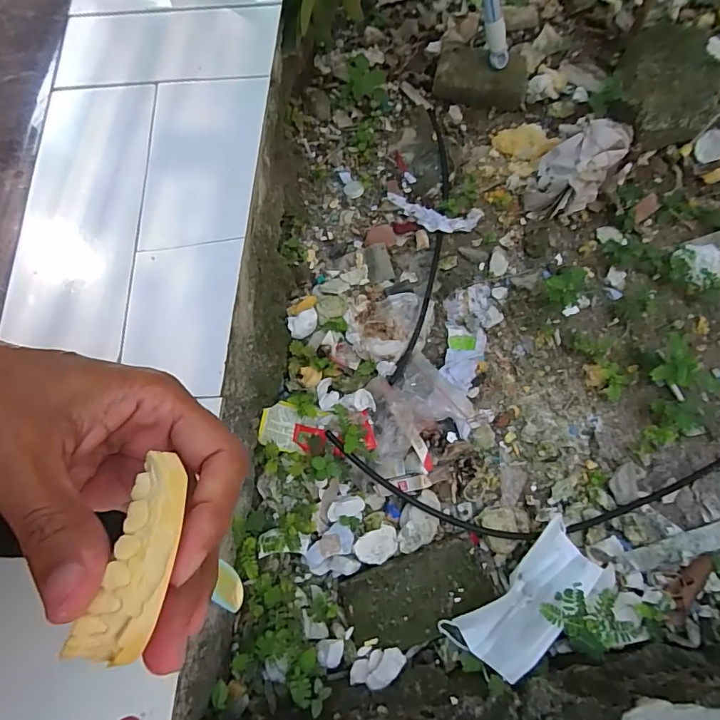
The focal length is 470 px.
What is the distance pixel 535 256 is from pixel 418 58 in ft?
1.381

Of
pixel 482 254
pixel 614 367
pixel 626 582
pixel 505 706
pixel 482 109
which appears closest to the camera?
pixel 505 706

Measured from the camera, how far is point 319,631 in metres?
0.498

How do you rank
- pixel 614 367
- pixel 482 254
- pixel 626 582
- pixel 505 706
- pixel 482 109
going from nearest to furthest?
pixel 505 706 → pixel 626 582 → pixel 614 367 → pixel 482 254 → pixel 482 109

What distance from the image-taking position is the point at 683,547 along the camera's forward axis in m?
0.550

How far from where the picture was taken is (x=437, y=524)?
0.545 meters

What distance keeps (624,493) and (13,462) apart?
63.0 cm

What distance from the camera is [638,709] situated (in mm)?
381

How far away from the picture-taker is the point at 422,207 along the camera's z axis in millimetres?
716

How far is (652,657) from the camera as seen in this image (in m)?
0.461

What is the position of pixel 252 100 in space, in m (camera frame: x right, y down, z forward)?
(-0.131, -0.314, 0.568)

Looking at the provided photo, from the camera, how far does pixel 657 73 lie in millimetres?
709

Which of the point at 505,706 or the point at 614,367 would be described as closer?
the point at 505,706

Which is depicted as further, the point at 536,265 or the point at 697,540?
the point at 536,265

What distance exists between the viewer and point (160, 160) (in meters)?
0.554

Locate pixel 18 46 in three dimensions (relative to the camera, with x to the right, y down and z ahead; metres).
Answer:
(-0.444, -0.408, 0.610)

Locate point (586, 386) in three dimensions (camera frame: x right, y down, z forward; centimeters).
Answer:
(30.6, 3.6, 63.4)

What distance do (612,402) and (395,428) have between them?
305mm

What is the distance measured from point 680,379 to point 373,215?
45.9 centimetres

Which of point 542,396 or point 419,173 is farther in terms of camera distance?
point 419,173

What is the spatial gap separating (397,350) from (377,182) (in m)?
0.297

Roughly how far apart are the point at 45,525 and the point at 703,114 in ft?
2.967

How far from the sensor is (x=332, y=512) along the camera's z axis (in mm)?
548
